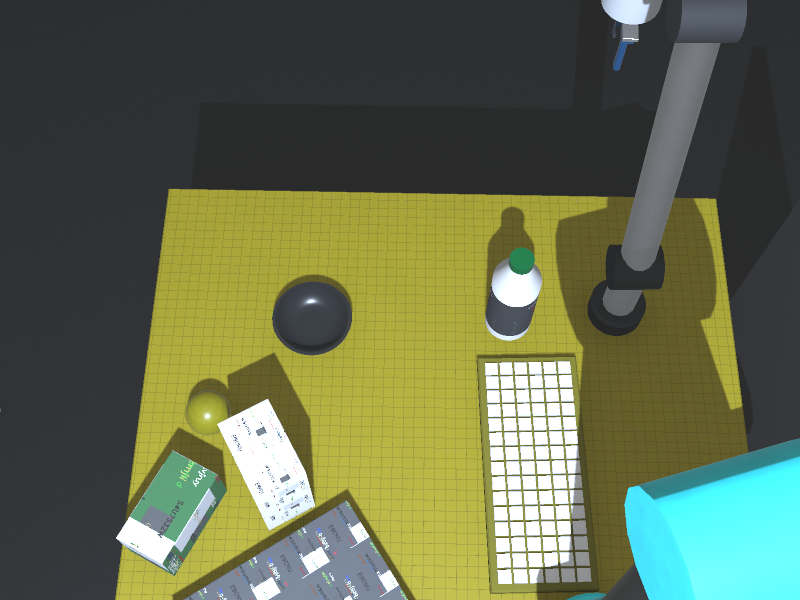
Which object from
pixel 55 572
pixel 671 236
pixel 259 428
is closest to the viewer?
pixel 259 428

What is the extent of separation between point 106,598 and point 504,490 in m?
1.042

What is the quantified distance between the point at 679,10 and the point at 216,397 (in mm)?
710

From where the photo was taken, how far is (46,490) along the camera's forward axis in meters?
2.085

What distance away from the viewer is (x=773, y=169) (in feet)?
7.919

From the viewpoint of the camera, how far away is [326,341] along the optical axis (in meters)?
1.387

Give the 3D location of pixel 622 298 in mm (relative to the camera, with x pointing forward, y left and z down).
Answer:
(1325, -283, -2)

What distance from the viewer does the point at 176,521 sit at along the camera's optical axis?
1214 millimetres

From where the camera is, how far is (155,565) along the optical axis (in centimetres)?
126.5

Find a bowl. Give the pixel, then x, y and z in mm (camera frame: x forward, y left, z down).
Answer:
(312, 318), at (1401, 118, 25)

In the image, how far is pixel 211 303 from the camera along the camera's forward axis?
4.641ft

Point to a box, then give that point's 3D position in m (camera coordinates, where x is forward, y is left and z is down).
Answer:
(172, 513), at (1.218, 0.266, 0.249)

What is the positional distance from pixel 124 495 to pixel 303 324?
87.9 cm

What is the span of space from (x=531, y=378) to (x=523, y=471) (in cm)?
12.5

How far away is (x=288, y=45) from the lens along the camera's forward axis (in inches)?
100.76

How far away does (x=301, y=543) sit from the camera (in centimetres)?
124.3

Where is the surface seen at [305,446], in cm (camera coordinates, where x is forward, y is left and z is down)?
(133.0, 12.0, 18.7)

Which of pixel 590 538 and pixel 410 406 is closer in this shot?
pixel 590 538

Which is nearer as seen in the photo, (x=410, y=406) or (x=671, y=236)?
(x=410, y=406)
